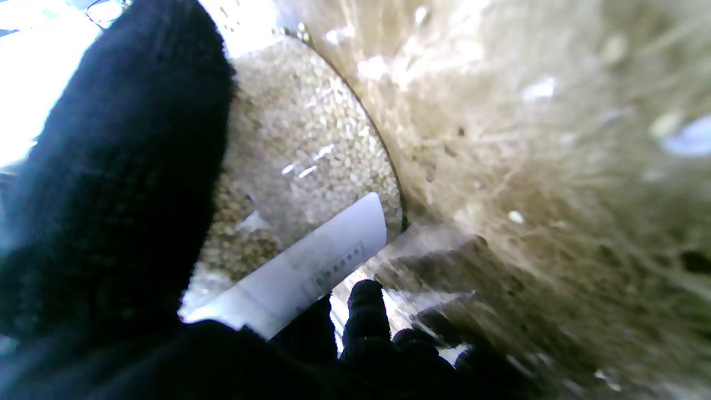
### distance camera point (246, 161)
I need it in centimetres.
about 7.4 cm

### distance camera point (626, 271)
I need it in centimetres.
about 4.6 cm

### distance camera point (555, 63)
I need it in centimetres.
about 3.9 cm

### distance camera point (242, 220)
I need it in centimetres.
about 7.3 cm

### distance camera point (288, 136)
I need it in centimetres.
about 7.7 cm

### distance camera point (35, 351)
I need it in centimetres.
about 4.5 cm

